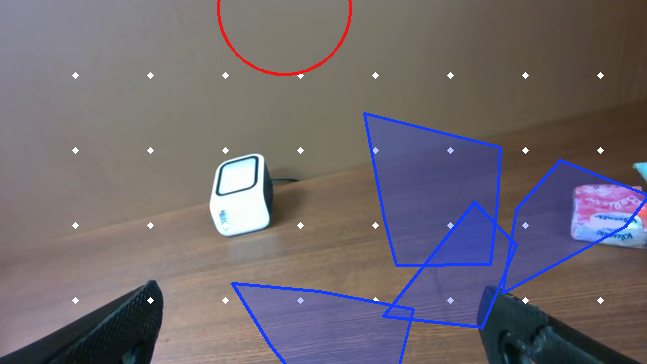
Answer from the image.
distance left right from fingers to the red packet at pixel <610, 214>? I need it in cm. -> Right: 28.5 centimeters.
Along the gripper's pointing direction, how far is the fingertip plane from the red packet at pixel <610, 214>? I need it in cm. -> 20.9 centimeters.
